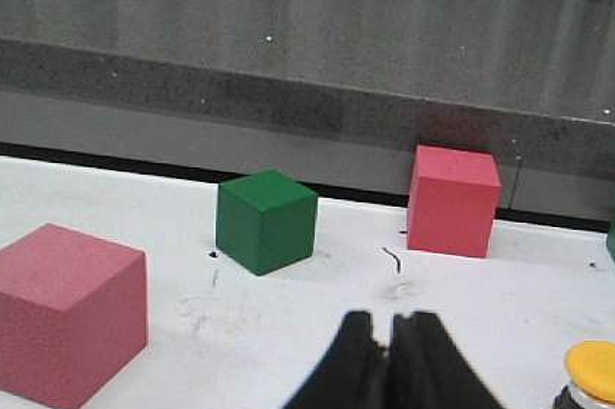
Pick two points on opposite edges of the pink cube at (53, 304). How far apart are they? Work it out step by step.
Real span ~ 8.1 cm
Edge pixels: (25, 396), (75, 232)
Span in pixels = sqrt((75 - 25)**2 + (396 - 232)**2) = 171 px
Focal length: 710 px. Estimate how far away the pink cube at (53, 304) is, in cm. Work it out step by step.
Distance = focal length * real span / span in pixels = 710 * 8.1 / 171 = 33.6 cm
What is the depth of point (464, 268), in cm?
51.2
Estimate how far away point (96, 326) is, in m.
0.34
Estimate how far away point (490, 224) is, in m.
0.52
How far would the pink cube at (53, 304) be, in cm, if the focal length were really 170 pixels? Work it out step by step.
Distance = focal length * real span / span in pixels = 170 * 8.1 / 171 = 8.1 cm
